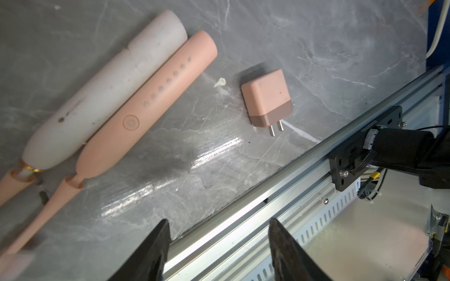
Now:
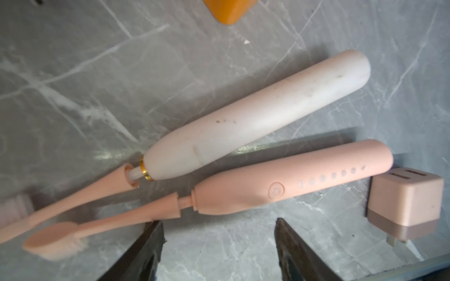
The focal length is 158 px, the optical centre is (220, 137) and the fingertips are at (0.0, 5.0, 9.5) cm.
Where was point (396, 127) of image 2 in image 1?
[244, 43]
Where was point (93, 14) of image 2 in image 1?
out of view
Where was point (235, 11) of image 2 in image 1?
out of view
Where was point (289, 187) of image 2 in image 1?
[140, 113]
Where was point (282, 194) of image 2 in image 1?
[138, 122]
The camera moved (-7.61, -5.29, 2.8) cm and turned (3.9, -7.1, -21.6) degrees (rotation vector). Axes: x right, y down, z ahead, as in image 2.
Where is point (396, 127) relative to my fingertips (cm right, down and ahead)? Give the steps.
Same point in image 1: (244, 43)
Lens distortion: small
Without the rotation = (244, 43) rotated by (-3.9, 7.1, 21.6) degrees = (294, 72)
Disparity in x = 294 − 396 = -102 px
Pixels from centre = 294 − 220 = 74 px
Depth = (focal length × move right − pixels from centre × move ahead) ÷ disparity = (158 × (-7.61) − 74 × 2.8) ÷ (-102) = (-1202.38 − 207.2) ÷ (-102) = -1409.58 ÷ (-102) = 13.8 cm
Right of the camera = (x − centre x) × depth ÷ focal length = (396 − 220) × 13.8 ÷ 158 = 15.4 cm
Down from the camera = (y − centre y) × depth ÷ focal length = (127 − 137) × 13.8 ÷ 158 = -0.9 cm
From the fingertips = (right, down, depth) − fingertips = (15.4, -0.9, 13.8) − (0.0, 5.0, 9.5) = (15.4, -5.9, 4.3) cm
Would closing now pinch that exact spot? no
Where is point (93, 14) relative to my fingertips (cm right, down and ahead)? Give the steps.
Same point in image 1: out of view, so can't triangulate
Depth ≈ 7.8 cm
Right of the camera ≈ -6.2 cm
Down from the camera ≈ -5.7 cm
From the fingertips = (right, down, depth) − fingertips = (-6.2, -5.7, 7.8) − (0.0, 5.0, 9.5) = (-6.2, -10.7, -1.7) cm
Would closing now pinch that exact spot? no
